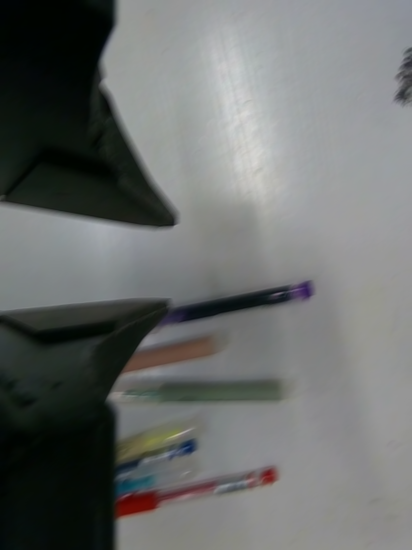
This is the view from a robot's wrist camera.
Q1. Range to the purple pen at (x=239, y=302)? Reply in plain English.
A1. Along the camera's viewing axis, the purple pen at (x=239, y=302) is 20.0 cm out.

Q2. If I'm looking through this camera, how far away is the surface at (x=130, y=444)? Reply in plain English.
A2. In camera coordinates, the surface at (x=130, y=444) has a depth of 22.5 cm.

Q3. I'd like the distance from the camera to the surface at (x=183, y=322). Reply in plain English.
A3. Looking through the camera, the surface at (x=183, y=322) is about 21.1 cm away.

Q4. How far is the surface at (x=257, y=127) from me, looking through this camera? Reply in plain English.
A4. The surface at (x=257, y=127) has a depth from the camera of 19.3 cm.

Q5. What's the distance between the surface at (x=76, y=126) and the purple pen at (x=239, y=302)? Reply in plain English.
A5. Between the surface at (x=76, y=126) and the purple pen at (x=239, y=302), the distance is 15.7 cm.

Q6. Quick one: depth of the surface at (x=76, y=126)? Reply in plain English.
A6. The range from the camera to the surface at (x=76, y=126) is 5.4 cm.

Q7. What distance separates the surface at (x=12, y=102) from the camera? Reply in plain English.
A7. From where the picture was taken, the surface at (x=12, y=102) is about 5.4 cm away.

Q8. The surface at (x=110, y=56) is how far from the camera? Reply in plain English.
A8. The depth at the surface at (x=110, y=56) is 20.5 cm.

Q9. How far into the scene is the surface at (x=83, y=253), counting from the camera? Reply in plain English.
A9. The surface at (x=83, y=253) lies at roughly 22.2 cm from the camera.

